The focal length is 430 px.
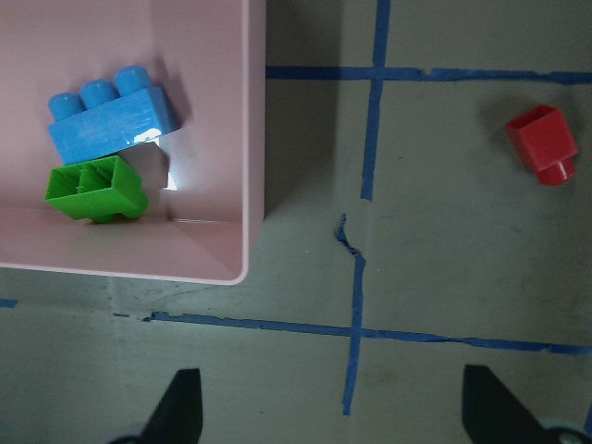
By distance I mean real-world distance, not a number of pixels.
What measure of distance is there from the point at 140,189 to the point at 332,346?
0.236 meters

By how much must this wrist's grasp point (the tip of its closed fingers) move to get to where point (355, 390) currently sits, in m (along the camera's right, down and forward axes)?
(0.047, 0.115, 0.281)

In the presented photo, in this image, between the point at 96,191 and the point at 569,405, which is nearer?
the point at 96,191

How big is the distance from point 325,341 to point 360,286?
7.1cm

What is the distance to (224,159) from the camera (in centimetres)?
37.7

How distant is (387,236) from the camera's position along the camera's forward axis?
1.258ft

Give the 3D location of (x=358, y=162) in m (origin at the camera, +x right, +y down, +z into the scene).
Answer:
(0.051, -0.051, 0.365)

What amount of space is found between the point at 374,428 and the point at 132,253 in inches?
12.13

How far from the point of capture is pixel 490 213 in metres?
0.367

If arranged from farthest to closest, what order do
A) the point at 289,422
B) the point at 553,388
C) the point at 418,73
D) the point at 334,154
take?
the point at 289,422 → the point at 553,388 → the point at 334,154 → the point at 418,73

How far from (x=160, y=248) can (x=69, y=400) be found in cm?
27.8

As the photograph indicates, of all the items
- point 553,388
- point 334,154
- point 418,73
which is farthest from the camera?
point 553,388

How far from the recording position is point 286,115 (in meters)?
0.359

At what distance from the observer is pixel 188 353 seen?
0.450m

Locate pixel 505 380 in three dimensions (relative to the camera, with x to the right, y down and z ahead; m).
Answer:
(0.202, 0.154, 0.418)

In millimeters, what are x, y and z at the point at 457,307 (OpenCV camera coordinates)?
(148, 79, 398)

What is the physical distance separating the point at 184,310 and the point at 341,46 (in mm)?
287

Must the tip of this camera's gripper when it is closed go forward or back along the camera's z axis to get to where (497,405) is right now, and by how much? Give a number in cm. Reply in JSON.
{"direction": "back", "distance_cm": 4.1}

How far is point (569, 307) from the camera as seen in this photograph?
1.265ft

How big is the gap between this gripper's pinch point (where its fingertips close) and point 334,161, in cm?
23.5

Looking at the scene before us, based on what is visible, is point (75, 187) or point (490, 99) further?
point (75, 187)

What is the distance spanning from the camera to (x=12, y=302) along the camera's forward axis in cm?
45.6

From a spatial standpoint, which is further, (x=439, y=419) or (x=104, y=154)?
(x=439, y=419)

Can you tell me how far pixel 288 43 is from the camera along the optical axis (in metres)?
0.341

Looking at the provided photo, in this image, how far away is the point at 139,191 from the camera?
0.379m

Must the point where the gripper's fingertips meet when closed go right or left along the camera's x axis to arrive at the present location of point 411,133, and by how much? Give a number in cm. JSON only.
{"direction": "right", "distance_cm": 8.1}

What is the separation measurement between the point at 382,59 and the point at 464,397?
0.881 ft
